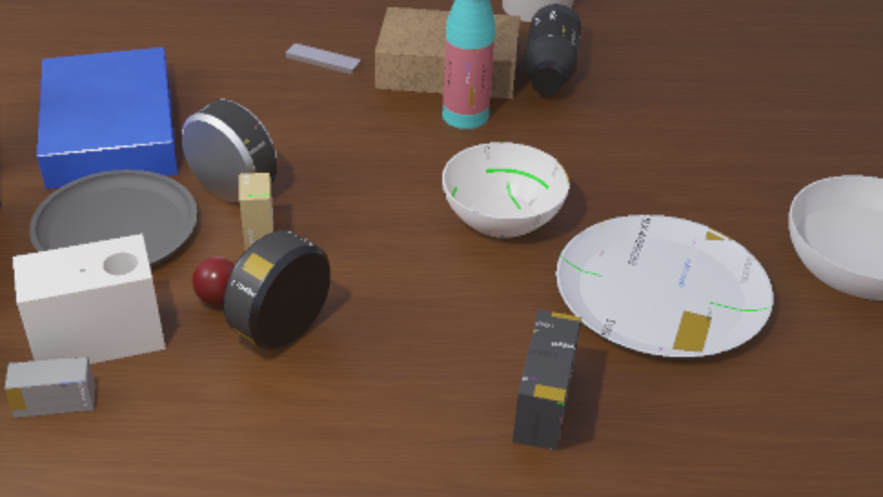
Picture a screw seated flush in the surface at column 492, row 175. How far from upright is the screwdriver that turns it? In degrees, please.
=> 52°
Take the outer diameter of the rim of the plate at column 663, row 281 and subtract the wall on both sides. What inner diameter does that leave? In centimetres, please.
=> 16.2 centimeters
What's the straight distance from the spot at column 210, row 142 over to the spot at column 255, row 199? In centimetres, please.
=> 8.4 centimeters
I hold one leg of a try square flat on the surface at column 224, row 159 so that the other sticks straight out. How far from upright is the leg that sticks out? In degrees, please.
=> 90°
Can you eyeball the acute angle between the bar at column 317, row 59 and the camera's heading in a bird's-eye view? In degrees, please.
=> 68°
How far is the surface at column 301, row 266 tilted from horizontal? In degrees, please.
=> 89°
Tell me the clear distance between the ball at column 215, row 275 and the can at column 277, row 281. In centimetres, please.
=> 2.6 centimeters
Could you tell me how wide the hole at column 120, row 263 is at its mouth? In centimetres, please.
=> 2.5 centimeters
